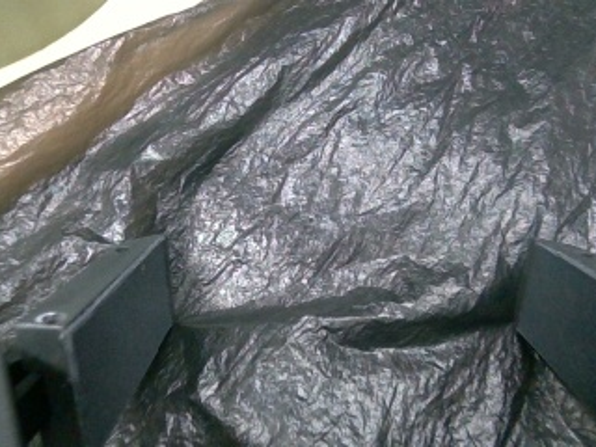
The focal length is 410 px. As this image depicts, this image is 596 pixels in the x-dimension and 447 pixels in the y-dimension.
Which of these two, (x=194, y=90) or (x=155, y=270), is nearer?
(x=155, y=270)

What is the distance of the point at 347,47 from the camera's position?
0.454 feet

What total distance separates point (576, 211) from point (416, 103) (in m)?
0.058

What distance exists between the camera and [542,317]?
81mm

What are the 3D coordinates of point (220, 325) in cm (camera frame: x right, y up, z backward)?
(-1.8, -2.4, -9.5)

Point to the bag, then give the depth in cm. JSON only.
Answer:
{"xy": [347, 203], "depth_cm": 11.9}

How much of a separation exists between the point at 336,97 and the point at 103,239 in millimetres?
82

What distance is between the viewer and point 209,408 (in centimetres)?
8.4

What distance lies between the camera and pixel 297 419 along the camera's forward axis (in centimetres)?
9.6

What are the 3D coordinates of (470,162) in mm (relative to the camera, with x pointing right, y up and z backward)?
(53, 19, -123)

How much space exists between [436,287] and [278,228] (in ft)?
0.153

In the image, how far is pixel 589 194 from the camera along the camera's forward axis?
0.119m

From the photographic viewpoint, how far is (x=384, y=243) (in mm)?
118

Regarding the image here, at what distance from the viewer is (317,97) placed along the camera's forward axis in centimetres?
13.3

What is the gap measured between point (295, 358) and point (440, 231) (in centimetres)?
5.4

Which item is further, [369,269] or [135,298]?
[369,269]

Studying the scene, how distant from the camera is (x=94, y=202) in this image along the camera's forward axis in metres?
0.117
